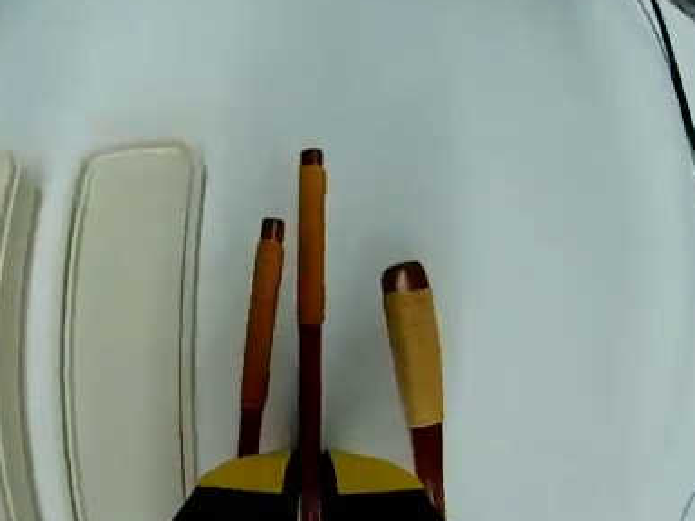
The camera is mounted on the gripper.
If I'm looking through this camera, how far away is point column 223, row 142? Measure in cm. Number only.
13.4
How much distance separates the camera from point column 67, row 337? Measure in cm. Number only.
11.3
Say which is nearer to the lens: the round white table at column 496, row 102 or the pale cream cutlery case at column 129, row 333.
pale cream cutlery case
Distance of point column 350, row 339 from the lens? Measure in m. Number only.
0.124
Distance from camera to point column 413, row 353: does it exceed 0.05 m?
Yes.
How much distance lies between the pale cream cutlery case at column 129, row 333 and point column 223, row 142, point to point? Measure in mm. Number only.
79
